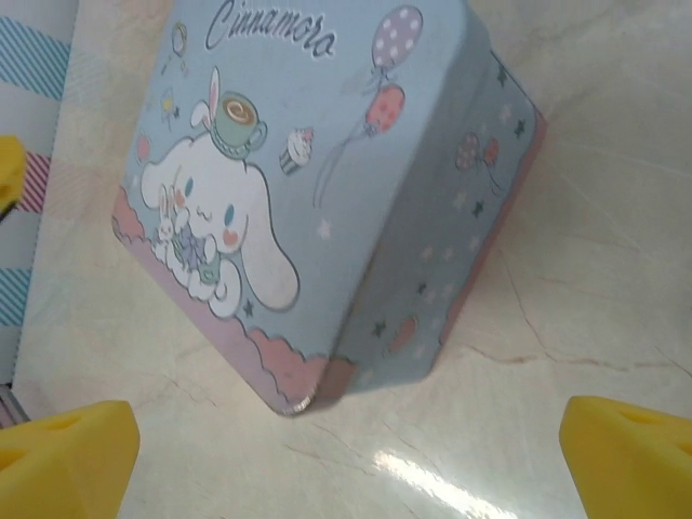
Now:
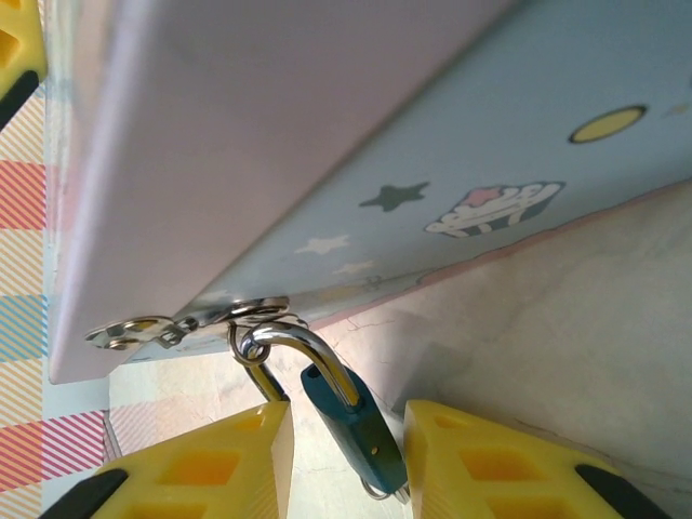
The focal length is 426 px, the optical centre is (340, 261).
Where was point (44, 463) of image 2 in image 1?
out of view
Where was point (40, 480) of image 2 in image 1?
out of view
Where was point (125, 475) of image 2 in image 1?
on the gripper
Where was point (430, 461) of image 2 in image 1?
on the gripper
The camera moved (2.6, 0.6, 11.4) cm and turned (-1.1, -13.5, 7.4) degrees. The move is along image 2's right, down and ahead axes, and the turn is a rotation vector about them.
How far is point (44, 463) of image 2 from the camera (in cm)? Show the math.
Match in image 1: out of view, so can't triangulate
Depth by eye ≈ 58.4 cm
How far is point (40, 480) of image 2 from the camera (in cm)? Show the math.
Match in image 1: out of view, so can't triangulate
Depth by eye ≈ 58.2 cm
